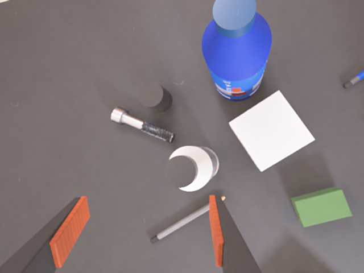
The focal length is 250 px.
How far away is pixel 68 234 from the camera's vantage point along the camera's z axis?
4.12 inches

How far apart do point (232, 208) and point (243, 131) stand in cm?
12.2

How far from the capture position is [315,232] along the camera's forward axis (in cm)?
31.5

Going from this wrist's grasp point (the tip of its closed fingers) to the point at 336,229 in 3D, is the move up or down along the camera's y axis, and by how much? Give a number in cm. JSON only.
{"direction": "down", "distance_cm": 8.2}

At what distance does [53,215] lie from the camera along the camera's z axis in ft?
1.331

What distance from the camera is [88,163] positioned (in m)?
0.396

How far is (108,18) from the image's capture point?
400mm

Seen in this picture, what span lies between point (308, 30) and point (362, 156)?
0.578ft

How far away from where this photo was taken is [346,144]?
12.29 inches

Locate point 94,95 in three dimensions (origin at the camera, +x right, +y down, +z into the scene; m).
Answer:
(-0.141, -0.066, 0.399)

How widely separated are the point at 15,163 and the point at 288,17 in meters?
0.489

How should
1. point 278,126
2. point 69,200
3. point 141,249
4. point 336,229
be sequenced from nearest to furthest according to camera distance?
point 278,126
point 336,229
point 141,249
point 69,200

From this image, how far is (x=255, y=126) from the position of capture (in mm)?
277

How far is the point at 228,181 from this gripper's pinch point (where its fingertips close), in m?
0.235

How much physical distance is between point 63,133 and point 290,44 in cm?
37.0

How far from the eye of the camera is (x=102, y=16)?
0.403 m

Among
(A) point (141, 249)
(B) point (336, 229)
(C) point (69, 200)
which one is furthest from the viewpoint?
(C) point (69, 200)

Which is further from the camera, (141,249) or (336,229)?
(141,249)

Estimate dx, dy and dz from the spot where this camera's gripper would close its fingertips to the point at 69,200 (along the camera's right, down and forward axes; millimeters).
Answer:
(-165, 68, 275)

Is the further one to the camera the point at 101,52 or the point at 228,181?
the point at 101,52

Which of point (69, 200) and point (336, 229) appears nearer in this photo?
point (336, 229)

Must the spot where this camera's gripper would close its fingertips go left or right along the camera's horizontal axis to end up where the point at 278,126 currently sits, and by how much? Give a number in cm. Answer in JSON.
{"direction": "right", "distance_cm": 12.3}

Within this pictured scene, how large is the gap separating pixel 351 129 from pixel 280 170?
3.93 inches

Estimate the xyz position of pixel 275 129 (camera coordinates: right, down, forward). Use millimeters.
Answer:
(103, -7, 272)

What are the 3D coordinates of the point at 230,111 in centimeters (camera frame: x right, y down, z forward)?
(6.8, -3.5, 34.8)

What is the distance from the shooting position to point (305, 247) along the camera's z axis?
31.7 cm

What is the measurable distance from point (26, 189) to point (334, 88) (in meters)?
0.496
